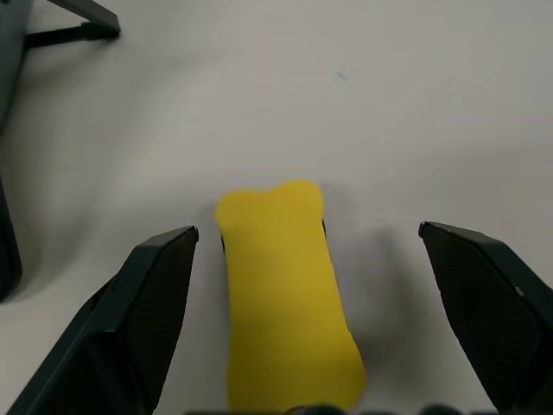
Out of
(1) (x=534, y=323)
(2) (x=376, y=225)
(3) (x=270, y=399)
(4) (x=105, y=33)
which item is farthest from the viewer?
(4) (x=105, y=33)

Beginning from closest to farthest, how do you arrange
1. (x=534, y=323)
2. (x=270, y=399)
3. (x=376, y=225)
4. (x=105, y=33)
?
(x=534, y=323) → (x=270, y=399) → (x=376, y=225) → (x=105, y=33)

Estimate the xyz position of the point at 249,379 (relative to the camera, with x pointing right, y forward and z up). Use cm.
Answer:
(-0.6, 8.5, -4.3)

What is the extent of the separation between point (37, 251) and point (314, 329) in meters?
0.10

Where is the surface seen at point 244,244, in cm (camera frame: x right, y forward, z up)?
(-0.8, 10.2, -1.1)

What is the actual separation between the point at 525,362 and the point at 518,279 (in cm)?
1.5

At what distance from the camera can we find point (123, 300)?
62mm

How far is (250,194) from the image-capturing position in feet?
0.36

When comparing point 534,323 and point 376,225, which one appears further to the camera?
point 376,225

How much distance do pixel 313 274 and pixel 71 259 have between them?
0.271 feet

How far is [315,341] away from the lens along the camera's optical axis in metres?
0.09

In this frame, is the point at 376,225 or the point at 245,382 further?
the point at 376,225

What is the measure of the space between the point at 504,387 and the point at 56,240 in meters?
0.14

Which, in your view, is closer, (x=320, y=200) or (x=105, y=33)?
(x=320, y=200)

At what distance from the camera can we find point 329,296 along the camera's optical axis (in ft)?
0.31

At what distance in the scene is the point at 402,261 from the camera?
11.2cm

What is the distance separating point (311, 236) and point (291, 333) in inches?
1.12

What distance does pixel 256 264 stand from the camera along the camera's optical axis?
0.326ft

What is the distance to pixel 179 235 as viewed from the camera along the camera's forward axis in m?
0.09

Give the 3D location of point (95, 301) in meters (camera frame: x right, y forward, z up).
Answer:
(-0.033, 0.064, -0.018)

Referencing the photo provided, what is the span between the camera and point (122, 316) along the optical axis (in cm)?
5.9

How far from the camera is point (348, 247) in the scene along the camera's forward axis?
117 mm

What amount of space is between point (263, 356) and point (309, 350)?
0.47 inches
